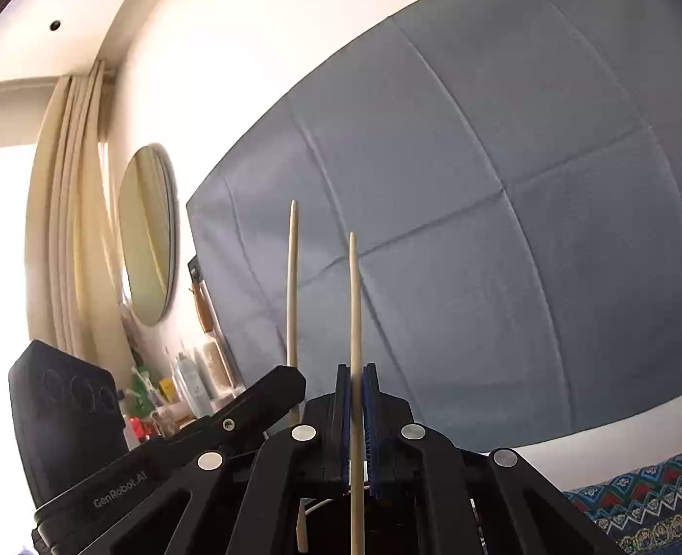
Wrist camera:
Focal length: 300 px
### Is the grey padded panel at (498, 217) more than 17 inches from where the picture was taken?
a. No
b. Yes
a

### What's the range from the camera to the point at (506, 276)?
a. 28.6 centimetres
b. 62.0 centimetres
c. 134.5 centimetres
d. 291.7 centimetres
a

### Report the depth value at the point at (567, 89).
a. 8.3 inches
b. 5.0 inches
a

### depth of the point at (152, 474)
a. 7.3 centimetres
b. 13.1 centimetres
a

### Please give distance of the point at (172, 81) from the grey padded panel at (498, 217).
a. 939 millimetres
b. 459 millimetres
a

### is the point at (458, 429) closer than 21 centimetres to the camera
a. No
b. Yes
a

